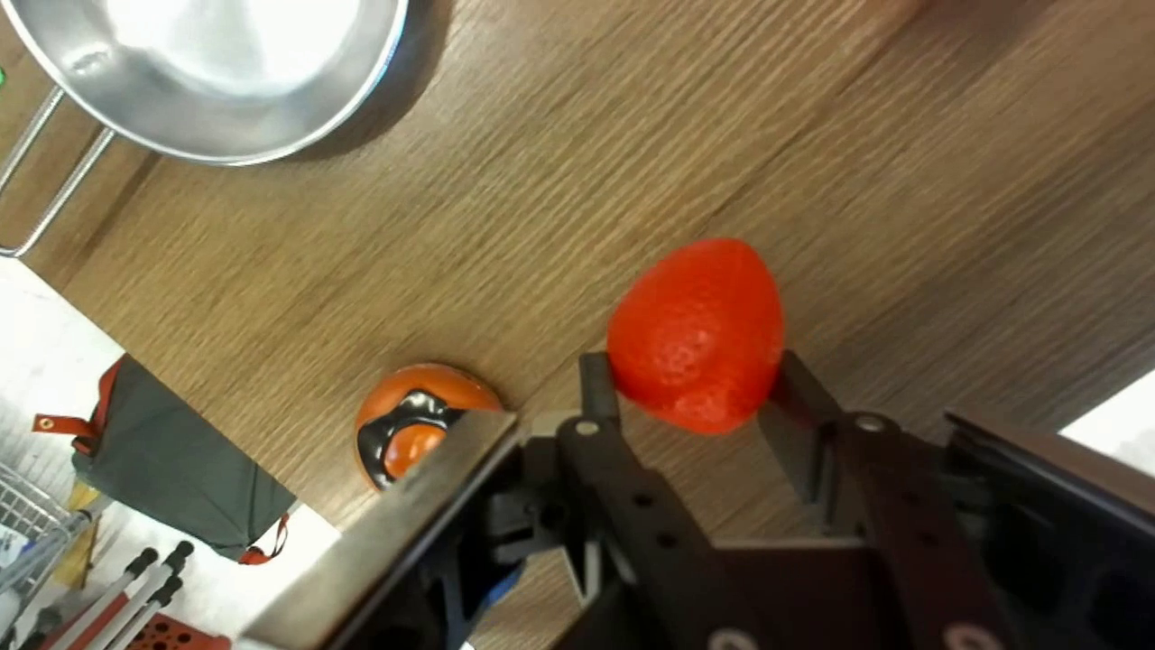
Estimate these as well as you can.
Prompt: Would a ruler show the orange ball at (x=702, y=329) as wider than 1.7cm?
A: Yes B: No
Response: A: Yes

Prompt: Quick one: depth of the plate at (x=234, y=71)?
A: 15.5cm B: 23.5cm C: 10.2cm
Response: B: 23.5cm

